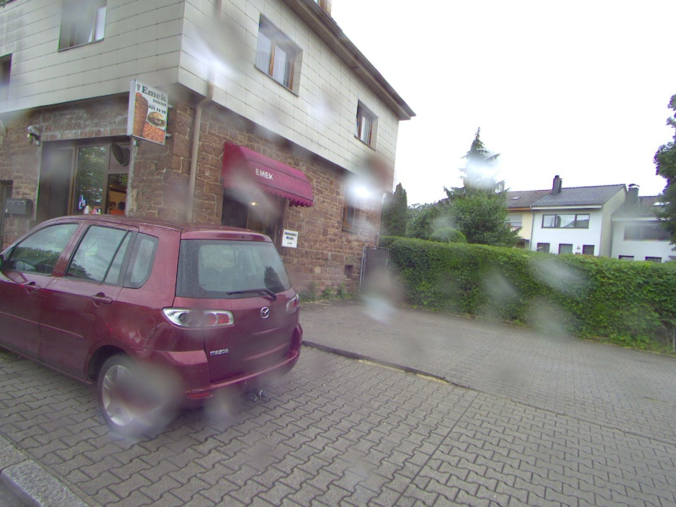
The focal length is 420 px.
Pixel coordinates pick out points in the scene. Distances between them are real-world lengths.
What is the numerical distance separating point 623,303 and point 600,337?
0.99m

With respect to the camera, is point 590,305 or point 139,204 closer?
point 139,204

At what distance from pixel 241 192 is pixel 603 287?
30.7ft

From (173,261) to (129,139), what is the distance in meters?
6.61

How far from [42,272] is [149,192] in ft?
14.8

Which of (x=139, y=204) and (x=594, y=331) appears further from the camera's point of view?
(x=594, y=331)

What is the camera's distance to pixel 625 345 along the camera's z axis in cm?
1013

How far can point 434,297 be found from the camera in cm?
1267

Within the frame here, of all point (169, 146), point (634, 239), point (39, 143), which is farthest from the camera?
point (634, 239)

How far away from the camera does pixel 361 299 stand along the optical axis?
1360 centimetres

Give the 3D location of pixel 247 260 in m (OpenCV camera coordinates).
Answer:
(-0.88, 0.07, 4.07)

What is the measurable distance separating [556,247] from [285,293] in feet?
134

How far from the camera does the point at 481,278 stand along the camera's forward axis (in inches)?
474

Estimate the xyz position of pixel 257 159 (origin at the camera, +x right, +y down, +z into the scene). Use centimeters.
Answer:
(-164, -182, 852)

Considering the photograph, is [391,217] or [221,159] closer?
[221,159]

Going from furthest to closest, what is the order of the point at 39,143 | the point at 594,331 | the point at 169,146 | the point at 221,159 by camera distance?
the point at 594,331 > the point at 39,143 > the point at 221,159 > the point at 169,146

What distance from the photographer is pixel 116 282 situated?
11.8ft

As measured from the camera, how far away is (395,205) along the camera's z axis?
3984 cm

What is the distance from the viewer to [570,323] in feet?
35.9

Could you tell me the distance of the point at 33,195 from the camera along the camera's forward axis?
9782mm

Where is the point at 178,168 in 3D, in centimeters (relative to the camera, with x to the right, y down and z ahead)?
(-288, -148, 762)

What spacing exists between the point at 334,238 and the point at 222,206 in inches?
185

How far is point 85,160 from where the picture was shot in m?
9.56
